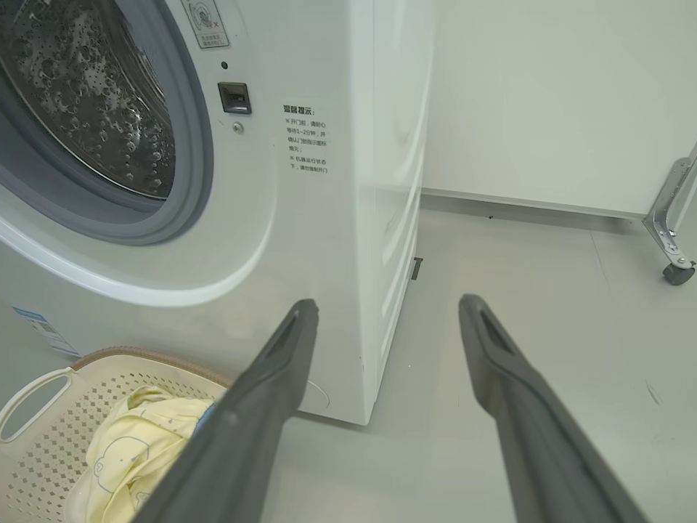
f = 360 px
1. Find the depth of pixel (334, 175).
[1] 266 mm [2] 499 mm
[1] 266 mm
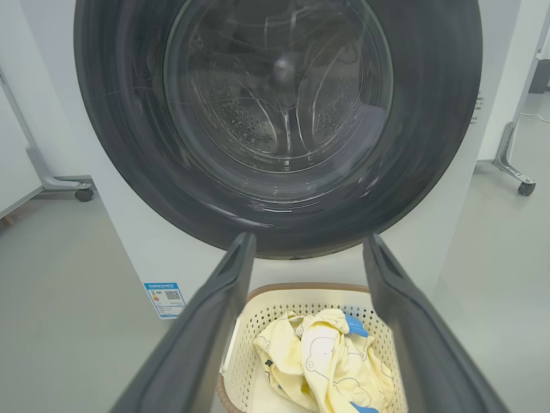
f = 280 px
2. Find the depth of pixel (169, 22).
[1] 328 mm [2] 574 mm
[1] 328 mm
